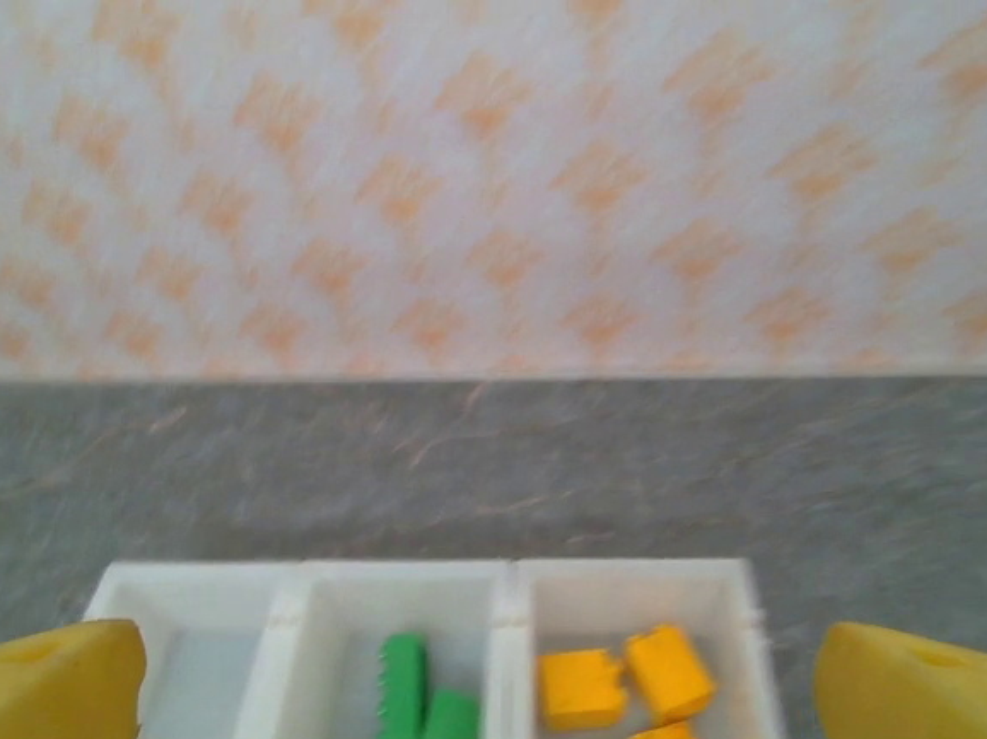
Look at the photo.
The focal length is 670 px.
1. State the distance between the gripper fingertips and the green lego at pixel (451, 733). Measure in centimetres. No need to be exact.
29 cm
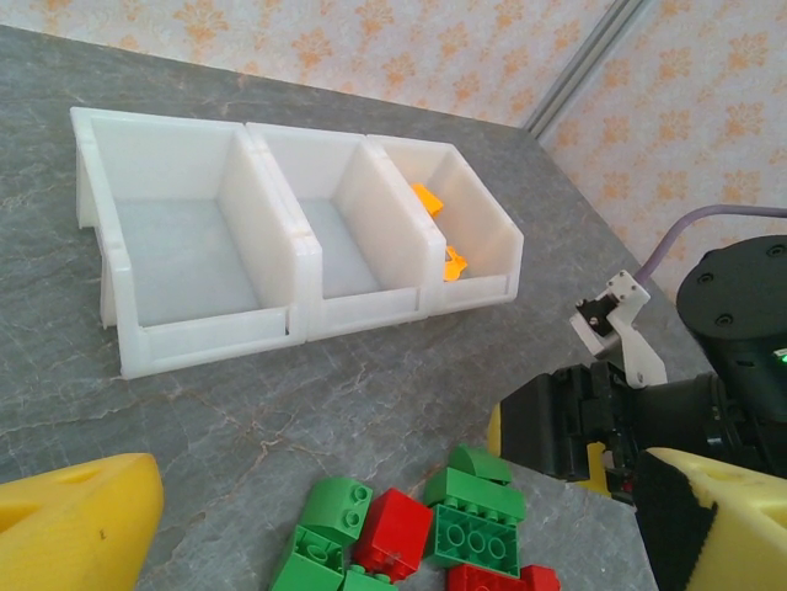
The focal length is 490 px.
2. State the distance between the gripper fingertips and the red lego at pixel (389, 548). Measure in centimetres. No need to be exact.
22 cm
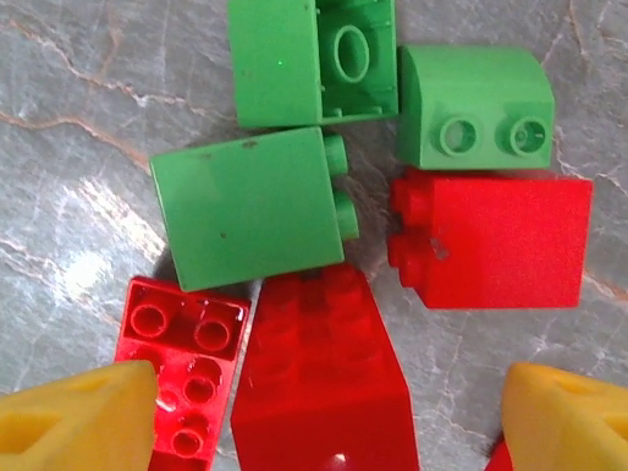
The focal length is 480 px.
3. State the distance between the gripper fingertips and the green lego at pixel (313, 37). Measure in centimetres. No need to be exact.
7 cm
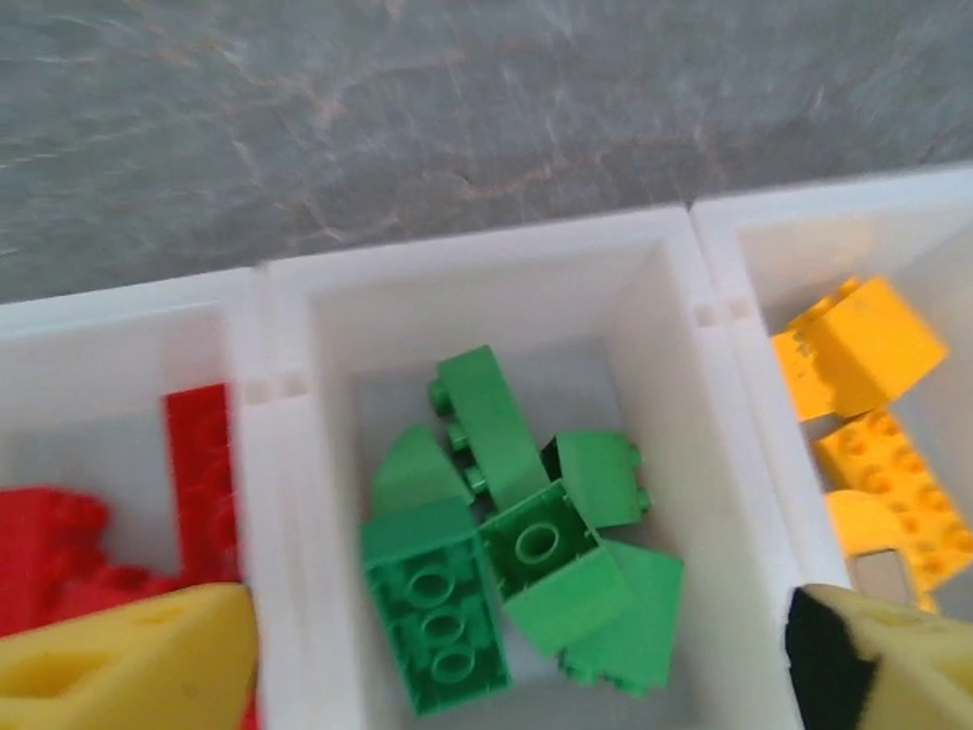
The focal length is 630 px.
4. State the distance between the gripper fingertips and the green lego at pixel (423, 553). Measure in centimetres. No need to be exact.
9 cm
